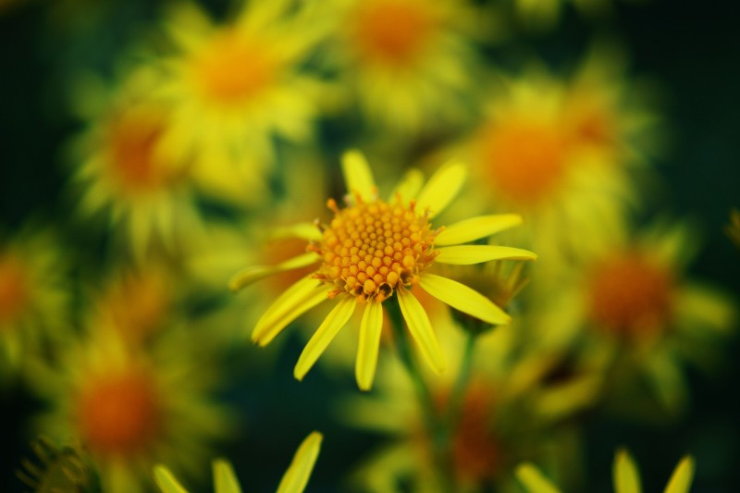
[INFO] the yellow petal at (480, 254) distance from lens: 67 mm
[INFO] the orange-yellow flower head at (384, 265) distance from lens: 70 mm
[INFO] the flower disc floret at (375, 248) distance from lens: 71 mm
